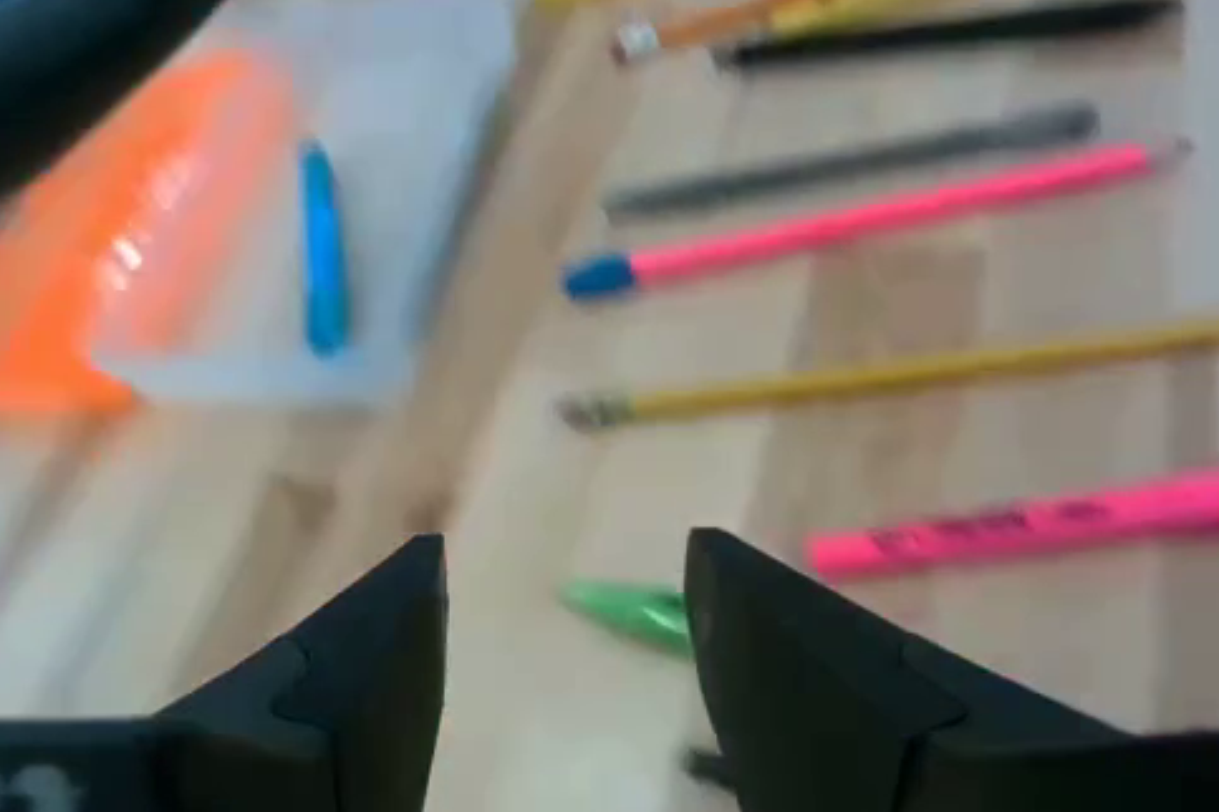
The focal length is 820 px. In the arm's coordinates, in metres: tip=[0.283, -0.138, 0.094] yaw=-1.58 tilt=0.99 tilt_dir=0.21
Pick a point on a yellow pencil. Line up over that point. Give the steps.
Yellow pencil: at (599, 409)
Where the gripper would land: (691, 755)
Error right in the picture ≈ -0.014 m
Error up in the picture ≈ 0.104 m
Picture right, in the arm's axes = (cos(yaw), sin(yaw)) = (cos(-1.58), sin(-1.58)) = (-0.009, -1.000)
Picture up, in the arm's axes = (-sin(yaw), cos(yaw)) = (1.000, -0.009)
Move = error right × picture right + error up × picture up = -0.014 × (-0.009, -1.000) + 0.104 × (1.000, -0.009) = (0.104, 0.013) m
New position = tip + move = (0.283, -0.138) + (0.104, 0.013) = (0.387, -0.125) m
Distance to move = √(0.104² + 0.013²) = 0.105 m
Lined up before the move (within 0.02 m)? 0.105 ≥ 0.02, so no
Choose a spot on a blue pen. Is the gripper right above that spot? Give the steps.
Blue pen: at (324, 230)
Where the gripper would land: (691, 755)
Error right in the picture ≈ -0.120 m
Error up in the picture ≈ 0.213 m
Picture right, in the arm's axes = (cos(yaw), sin(yaw)) = (cos(-1.58), sin(-1.58)) = (-0.009, -1.000)
Picture up, in the arm's axes = (-sin(yaw), cos(yaw)) = (1.000, -0.009)
Move = error right × picture right + error up × picture up = -0.120 × (-0.009, -1.000) + 0.213 × (1.000, -0.009) = (0.214, 0.118) m
New position = tip + move = (0.283, -0.138) + (0.214, 0.118) = (0.497, -0.020) m
Distance to move = √(0.214² + 0.118²) = 0.244 m
Lined up (within 0.02 m)? 0.244 ≥ 0.02, so no
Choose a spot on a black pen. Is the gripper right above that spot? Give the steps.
Black pen: at (1076, 18)
Where the gripper would land: (691, 755)
Error right in the picture ≈ 0.154 m
Error up in the picture ≈ 0.211 m
Picture right, in the arm's axes = (cos(yaw), sin(yaw)) = (cos(-1.58), sin(-1.58)) = (-0.009, -1.000)
Picture up, in the arm's axes = (-sin(yaw), cos(yaw)) = (1.000, -0.009)
Move = error right × picture right + error up × picture up = 0.154 × (-0.009, -1.000) + 0.211 × (1.000, -0.009) = (0.210, -0.156) m
New position = tip + move = (0.283, -0.138) + (0.210, -0.156) = (0.493, -0.294) m
Distance to move = √(0.210² + (-0.156)²) = 0.262 m
Lined up (within 0.02 m)? 0.262 ≥ 0.02, so no
